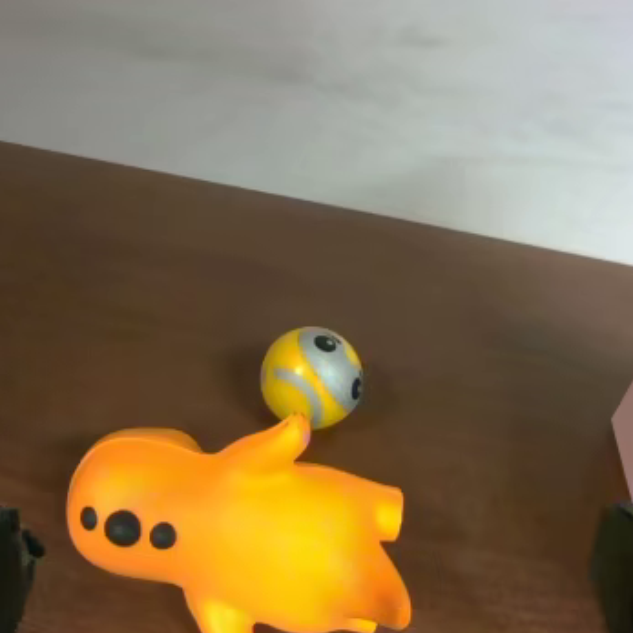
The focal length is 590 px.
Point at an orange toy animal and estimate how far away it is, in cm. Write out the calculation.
Position in the image: (247, 526)
Edges: (79, 549), (399, 524)
Apparent size = √((399 − 79)² + (549 − 524)²) = 321 px
Physical size ≈ 12.3 cm
Distance = focal length × physical size / apparent size = 590 × 12.3 / 321 = 22.6 cm
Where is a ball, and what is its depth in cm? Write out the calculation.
Position in the image: (311, 369)
Edges: (261, 377), (362, 377)
Apparent size = 362 − 261 = 101 px
Physical size ≈ 5.4 cm
Distance = focal length × physical size / apparent size = 590 × 5.4 / 101 = 31.5 cm
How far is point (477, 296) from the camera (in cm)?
49.8
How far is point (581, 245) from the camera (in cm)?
59.1
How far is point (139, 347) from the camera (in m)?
0.38
